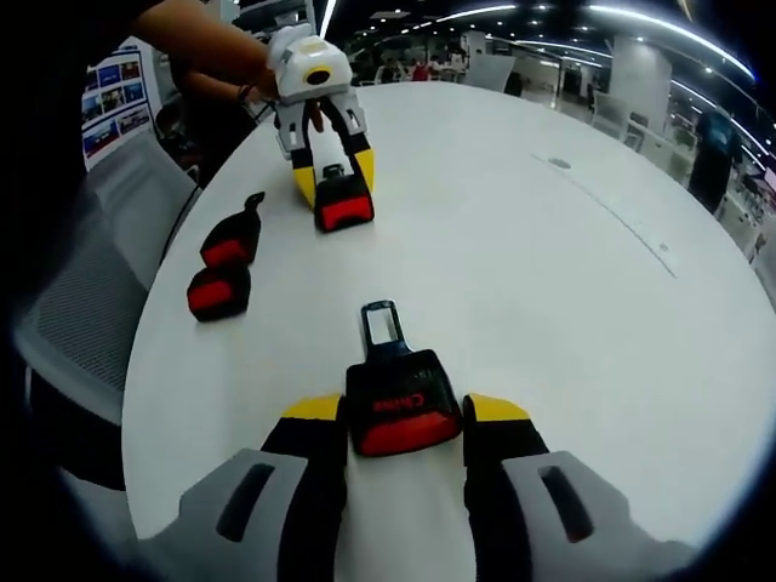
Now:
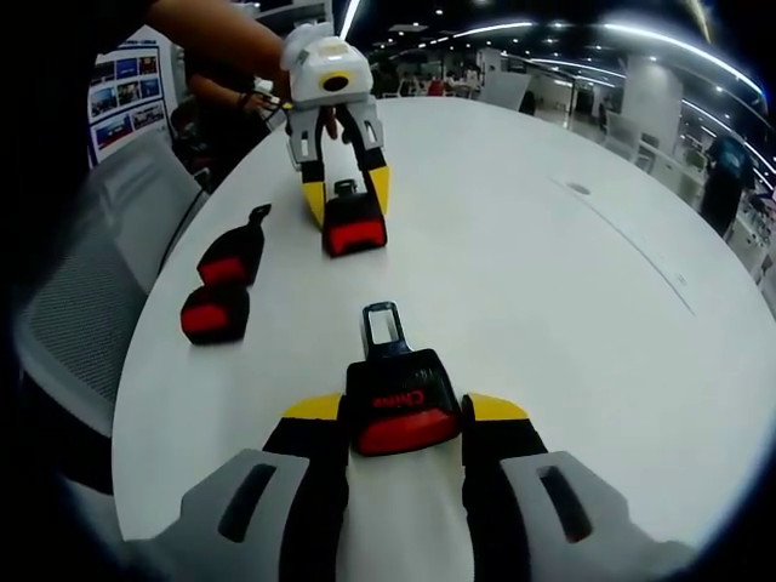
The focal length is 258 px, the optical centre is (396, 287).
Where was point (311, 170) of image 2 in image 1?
[300, 157]
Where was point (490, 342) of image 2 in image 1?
[472, 301]
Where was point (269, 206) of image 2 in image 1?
[263, 194]
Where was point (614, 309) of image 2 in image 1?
[593, 273]
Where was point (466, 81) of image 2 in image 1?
[451, 65]
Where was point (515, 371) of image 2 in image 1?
[497, 326]
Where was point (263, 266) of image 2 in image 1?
[261, 247]
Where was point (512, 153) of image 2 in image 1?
[495, 133]
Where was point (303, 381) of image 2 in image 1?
[304, 344]
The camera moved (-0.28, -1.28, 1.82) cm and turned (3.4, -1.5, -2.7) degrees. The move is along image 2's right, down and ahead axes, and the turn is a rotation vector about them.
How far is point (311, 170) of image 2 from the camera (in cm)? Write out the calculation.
Match in image 1: (300, 157)
Lens distortion: too large to triangulate
Estimated depth ~ 22.1 cm
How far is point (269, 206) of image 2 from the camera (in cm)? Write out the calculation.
Match in image 1: (263, 194)
Lens distortion: too large to triangulate
Estimated depth ~ 31.0 cm
